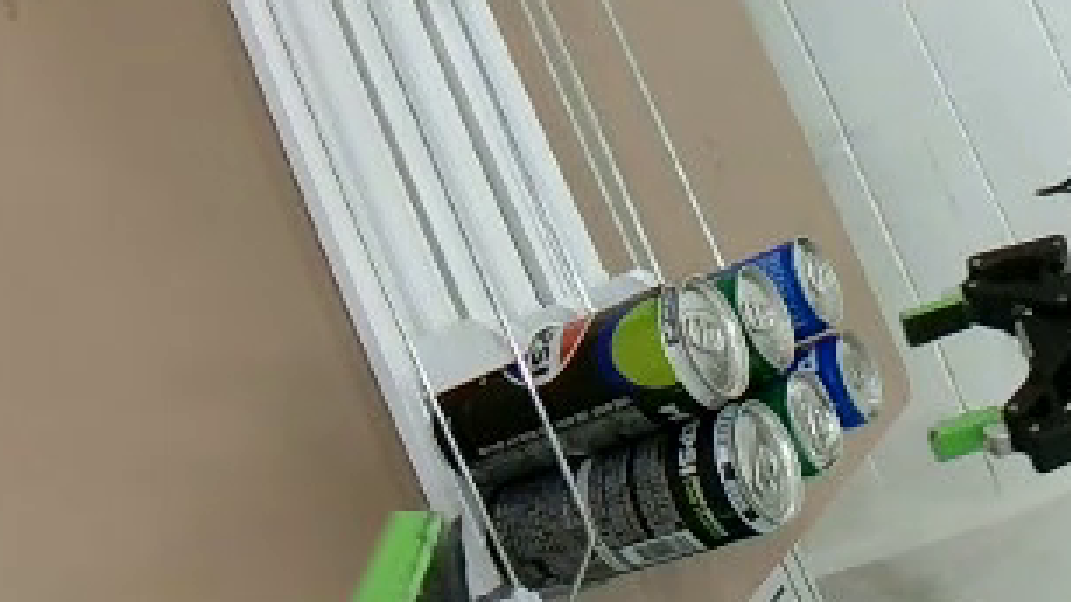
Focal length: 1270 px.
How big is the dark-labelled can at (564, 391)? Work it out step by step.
Real size ≈ 13.5 cm
Edge pixels: (449, 432), (739, 330)
Apparent size = √((739 - 449)² + (432 - 330)²) = 307 px
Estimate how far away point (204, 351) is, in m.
0.475
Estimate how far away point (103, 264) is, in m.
0.450
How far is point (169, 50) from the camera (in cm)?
52.7
